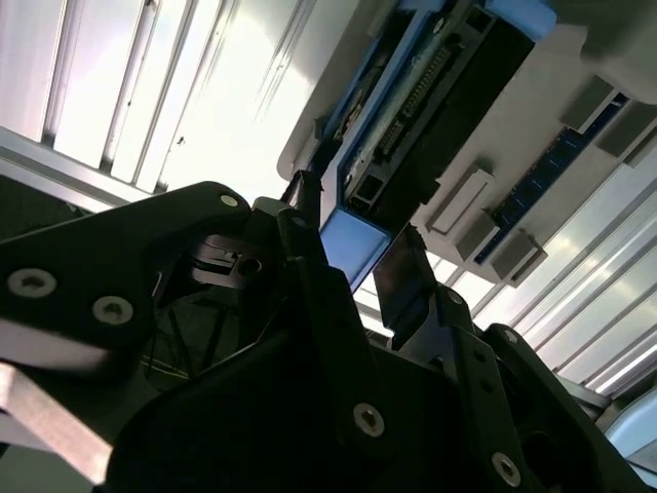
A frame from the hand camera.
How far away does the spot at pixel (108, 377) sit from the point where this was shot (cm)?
about 6.2 cm

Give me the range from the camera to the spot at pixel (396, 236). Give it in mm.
about 136 mm

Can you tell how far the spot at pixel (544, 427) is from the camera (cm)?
about 9.2 cm

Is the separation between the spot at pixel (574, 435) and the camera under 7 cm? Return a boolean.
false

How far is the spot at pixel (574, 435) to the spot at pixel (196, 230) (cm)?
about 9.5 cm

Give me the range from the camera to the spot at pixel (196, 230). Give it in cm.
about 9.2 cm

